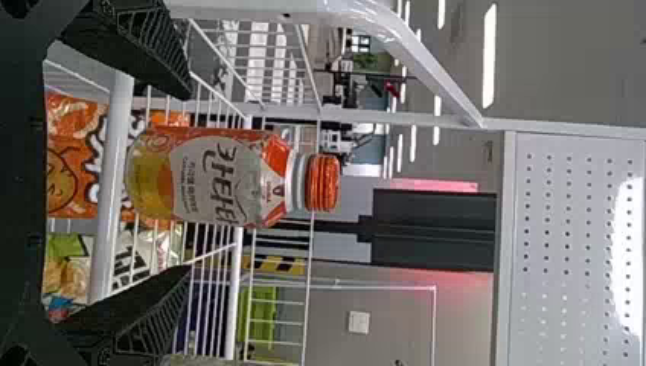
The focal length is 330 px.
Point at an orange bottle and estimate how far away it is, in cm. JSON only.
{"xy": [218, 176], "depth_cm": 19.4}
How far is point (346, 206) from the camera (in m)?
1.969
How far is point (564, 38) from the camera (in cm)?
269.4
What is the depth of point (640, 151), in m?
0.416
